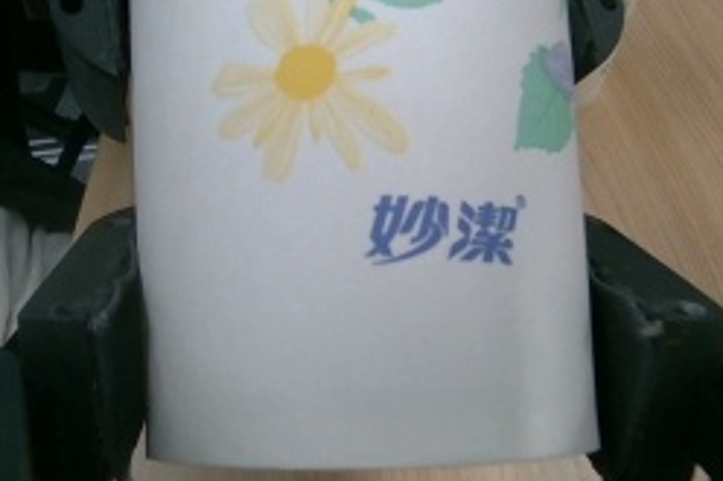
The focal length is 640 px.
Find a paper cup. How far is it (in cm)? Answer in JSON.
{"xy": [362, 211], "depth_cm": 6.9}
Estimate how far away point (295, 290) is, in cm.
7.0
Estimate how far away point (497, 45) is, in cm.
7.2
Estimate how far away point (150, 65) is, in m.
0.08
